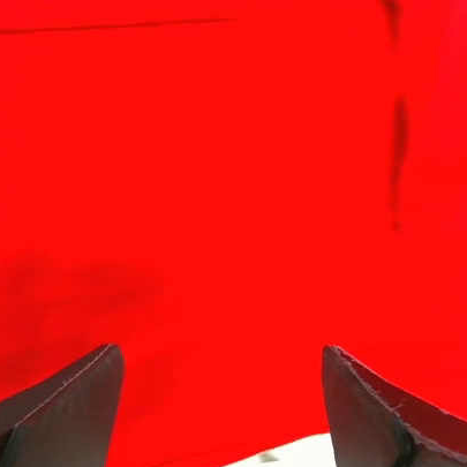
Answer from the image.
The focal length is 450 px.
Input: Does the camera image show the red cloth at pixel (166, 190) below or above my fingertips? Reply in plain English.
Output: The red cloth at pixel (166, 190) appears above the fingertips in the camera image.
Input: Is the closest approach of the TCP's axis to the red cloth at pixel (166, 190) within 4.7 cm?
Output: Yes.
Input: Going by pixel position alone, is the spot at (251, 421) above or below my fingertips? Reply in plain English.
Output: In the photo, the spot at (251, 421) is below the fingertips.
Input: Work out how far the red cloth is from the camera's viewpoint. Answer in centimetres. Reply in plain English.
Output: 21.9 cm.
